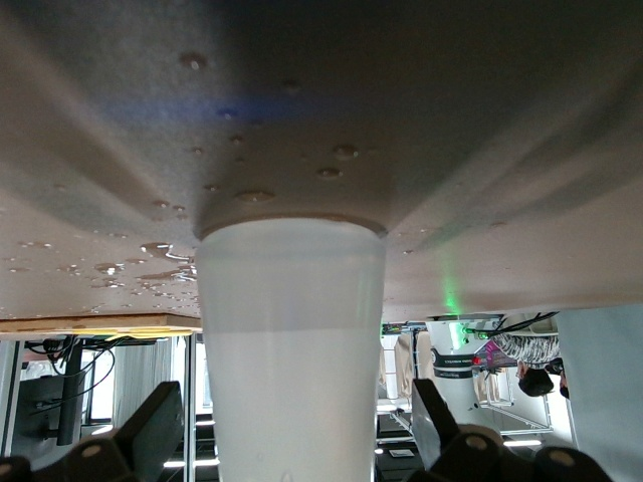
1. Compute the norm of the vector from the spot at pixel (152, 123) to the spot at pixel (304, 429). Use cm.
9.1 cm
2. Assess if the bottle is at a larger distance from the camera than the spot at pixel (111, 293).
no
